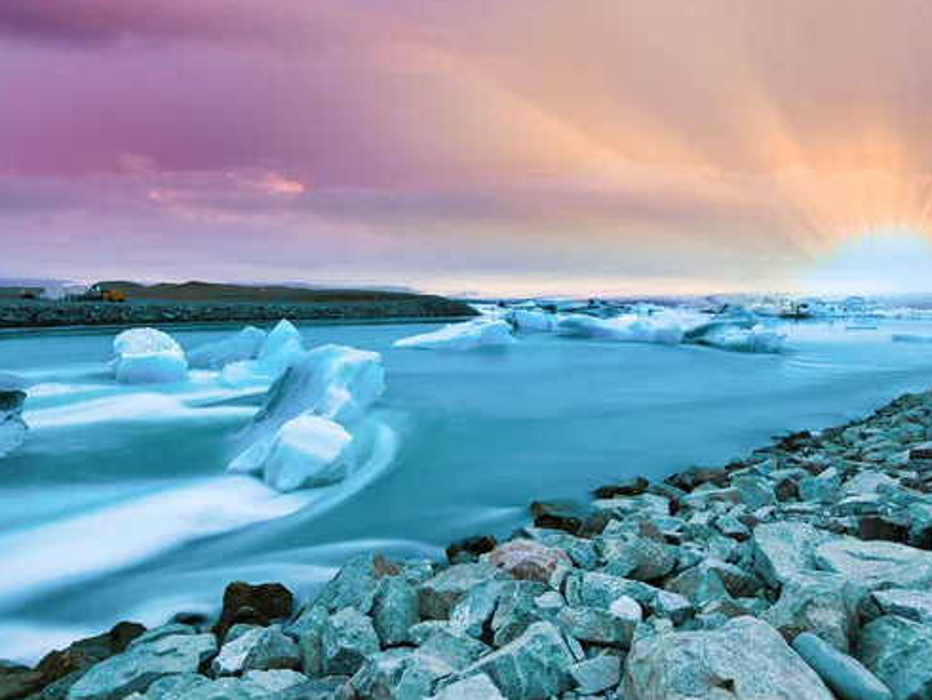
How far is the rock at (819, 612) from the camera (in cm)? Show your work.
Opposite edges: (763, 611), (858, 629)
Physical size ≈ 34.0 cm
Apparent size = sqrt((858 - 763)^2 + (629 - 611)^2) = 97 px
Focal length ≈ 640 px
Depth = focal length * physical size / apparent size = 640 * 34.0 / 97 = 224.3 cm
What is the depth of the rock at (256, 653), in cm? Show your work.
Opposite edges: (212, 661), (299, 652)
Physical size ≈ 38.9 cm
Apparent size = sqrt((299 - 212)^2 + (661 - 652)^2) = 87 px
Depth = focal length * physical size / apparent size = 640 * 38.9 / 87 = 286.2 cm
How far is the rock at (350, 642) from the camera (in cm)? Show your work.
Opposite edges: (351, 607), (351, 677)
Physical size ≈ 30.0 cm
Apparent size = 677 - 607 = 70 px
Depth = focal length * physical size / apparent size = 640 * 30.0 / 70 = 274.3 cm
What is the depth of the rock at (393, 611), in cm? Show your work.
Opposite edges: (394, 575), (397, 646)
Physical size ≈ 33.6 cm
Apparent size = sqrt((397 - 394)^2 + (646 - 575)^2) = 71 px
Depth = focal length * physical size / apparent size = 640 * 33.6 / 71 = 302.9 cm
